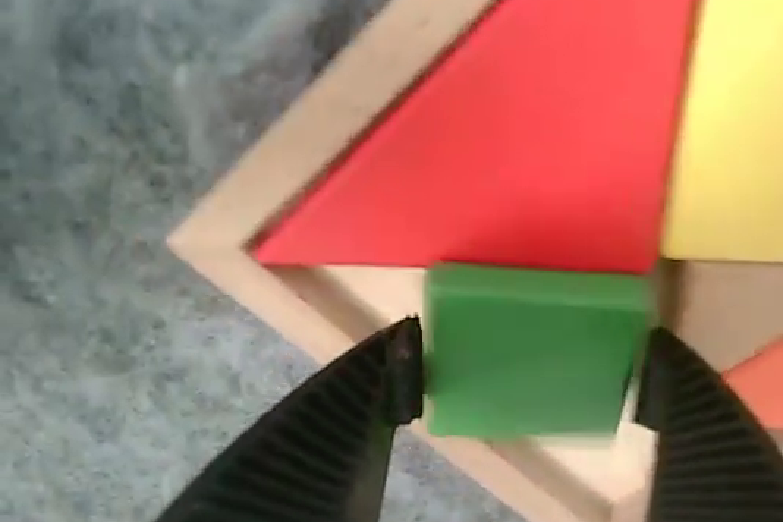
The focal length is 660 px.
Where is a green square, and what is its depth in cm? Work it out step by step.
Position in the image: (528, 352)
Endpoints: (424, 349), (640, 362)
Size in the image = sqrt((640 - 424)^2 + (362 - 349)^2) = 216 px
True size: about 3.9 cm
Distance = focal length * true size / size in the image = 660 * 3.9 / 216 = 11.9 cm
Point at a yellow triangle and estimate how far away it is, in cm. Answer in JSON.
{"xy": [777, 103], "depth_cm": 10.3}
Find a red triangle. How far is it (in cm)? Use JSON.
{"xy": [528, 132], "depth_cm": 10.7}
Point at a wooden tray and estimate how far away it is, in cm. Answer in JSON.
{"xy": [379, 53], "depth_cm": 10.4}
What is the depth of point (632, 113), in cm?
10.5
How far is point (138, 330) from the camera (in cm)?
14.3
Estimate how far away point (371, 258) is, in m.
0.122
